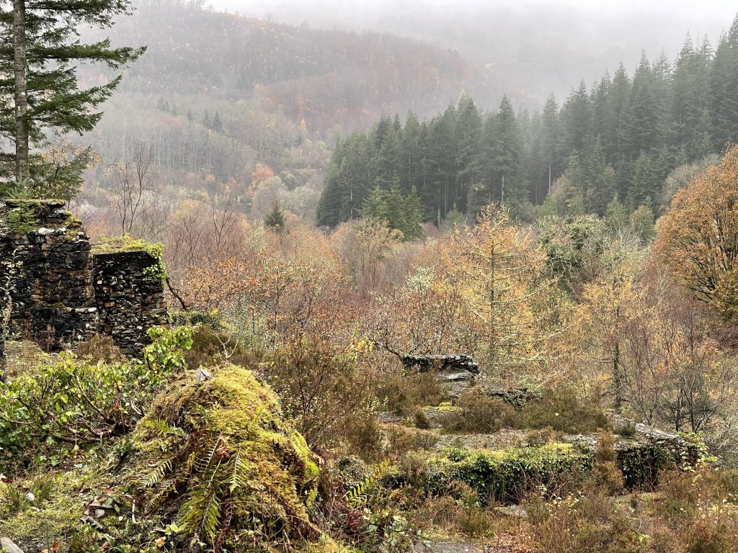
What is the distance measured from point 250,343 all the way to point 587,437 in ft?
27.3

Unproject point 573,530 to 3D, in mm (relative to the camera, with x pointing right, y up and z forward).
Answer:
(2173, -2702, 4965)

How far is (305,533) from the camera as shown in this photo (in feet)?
7.66

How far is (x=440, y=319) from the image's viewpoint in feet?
59.4

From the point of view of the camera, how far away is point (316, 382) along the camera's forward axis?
577 centimetres

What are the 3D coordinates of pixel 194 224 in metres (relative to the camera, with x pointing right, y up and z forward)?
(-12.64, 3.80, 33.91)

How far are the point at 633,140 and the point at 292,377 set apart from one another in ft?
205

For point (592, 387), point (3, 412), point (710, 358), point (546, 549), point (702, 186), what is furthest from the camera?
point (702, 186)

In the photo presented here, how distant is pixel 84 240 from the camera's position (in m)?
9.13

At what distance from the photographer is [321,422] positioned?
482 centimetres

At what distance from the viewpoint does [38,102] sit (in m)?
11.8

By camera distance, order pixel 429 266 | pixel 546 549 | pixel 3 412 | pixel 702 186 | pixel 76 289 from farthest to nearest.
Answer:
pixel 429 266 > pixel 702 186 > pixel 76 289 > pixel 546 549 > pixel 3 412

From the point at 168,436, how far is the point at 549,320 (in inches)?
907

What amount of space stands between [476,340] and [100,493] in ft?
56.4

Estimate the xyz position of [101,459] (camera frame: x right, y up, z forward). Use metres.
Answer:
(-1.78, -1.22, 3.12)

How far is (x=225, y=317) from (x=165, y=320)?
6580 mm

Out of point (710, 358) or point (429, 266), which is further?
point (429, 266)

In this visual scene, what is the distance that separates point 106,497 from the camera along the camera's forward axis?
2.41m

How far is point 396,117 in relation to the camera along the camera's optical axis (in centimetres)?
7400

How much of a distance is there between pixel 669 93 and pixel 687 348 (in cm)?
5724

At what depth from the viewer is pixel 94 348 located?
822 centimetres

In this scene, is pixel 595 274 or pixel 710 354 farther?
pixel 595 274

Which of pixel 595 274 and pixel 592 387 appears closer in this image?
pixel 592 387
